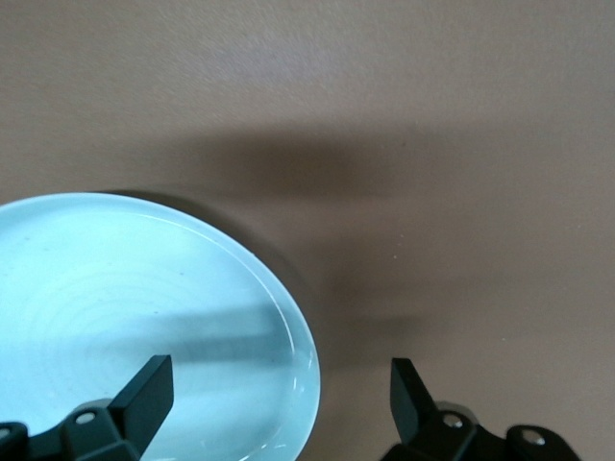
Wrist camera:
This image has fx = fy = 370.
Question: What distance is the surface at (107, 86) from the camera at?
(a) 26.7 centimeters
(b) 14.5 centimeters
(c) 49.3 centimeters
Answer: (b) 14.5 centimeters

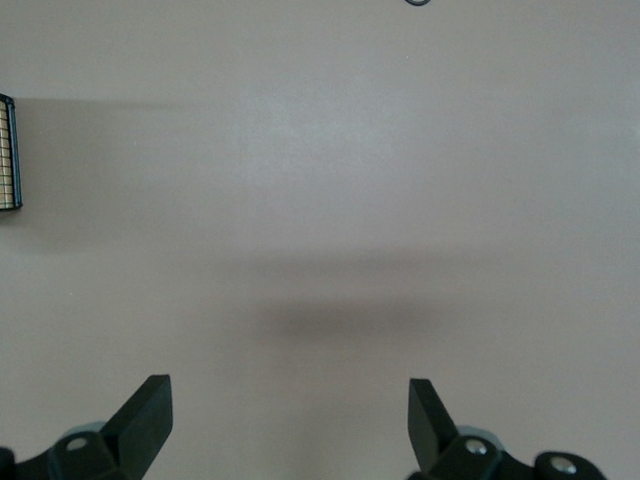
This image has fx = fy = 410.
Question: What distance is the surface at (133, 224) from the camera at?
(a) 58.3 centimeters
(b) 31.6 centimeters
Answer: (a) 58.3 centimeters

